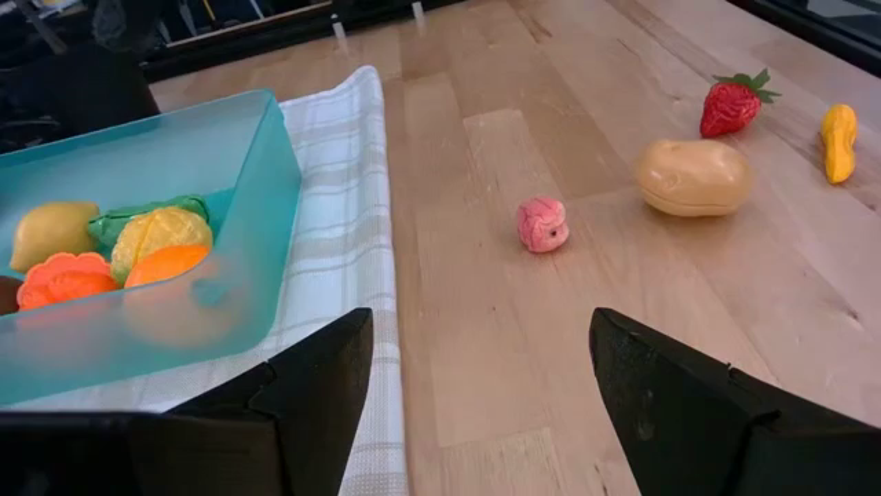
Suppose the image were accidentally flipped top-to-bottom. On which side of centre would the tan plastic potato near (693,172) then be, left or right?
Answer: right
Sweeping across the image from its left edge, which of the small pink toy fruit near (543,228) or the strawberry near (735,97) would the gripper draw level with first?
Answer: the small pink toy fruit
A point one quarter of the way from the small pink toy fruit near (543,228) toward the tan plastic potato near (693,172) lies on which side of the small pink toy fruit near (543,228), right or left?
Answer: right
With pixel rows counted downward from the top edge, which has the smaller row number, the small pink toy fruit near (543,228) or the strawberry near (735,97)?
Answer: the strawberry
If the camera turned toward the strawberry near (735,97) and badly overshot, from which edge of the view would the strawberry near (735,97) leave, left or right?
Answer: left
